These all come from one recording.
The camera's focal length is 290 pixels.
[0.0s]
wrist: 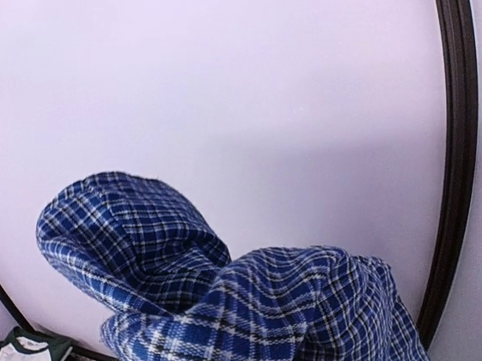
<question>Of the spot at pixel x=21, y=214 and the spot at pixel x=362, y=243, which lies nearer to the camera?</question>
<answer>spot at pixel x=362, y=243</answer>
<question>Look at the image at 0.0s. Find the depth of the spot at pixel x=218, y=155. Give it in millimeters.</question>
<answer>365</answer>
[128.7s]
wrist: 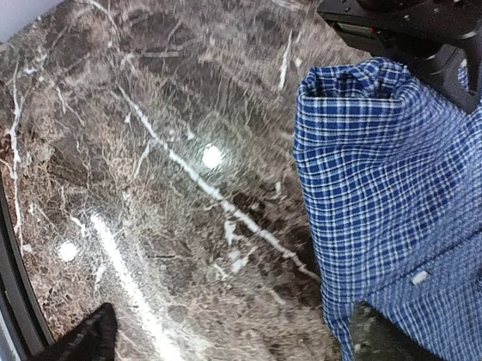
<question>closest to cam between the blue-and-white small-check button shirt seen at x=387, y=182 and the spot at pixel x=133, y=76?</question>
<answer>blue-and-white small-check button shirt seen at x=387, y=182</answer>
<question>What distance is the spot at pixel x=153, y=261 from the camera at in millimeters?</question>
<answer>236</answer>
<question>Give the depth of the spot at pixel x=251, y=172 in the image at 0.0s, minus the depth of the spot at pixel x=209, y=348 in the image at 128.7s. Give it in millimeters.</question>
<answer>153</answer>
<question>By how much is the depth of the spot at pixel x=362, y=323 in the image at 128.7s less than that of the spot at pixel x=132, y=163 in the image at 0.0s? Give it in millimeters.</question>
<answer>311</answer>
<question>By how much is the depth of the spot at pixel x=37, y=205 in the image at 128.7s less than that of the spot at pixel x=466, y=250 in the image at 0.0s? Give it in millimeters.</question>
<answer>59</answer>
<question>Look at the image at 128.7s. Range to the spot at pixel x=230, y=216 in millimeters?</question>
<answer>246</answer>
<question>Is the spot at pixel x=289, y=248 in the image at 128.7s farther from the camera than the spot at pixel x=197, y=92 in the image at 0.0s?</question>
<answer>No</answer>
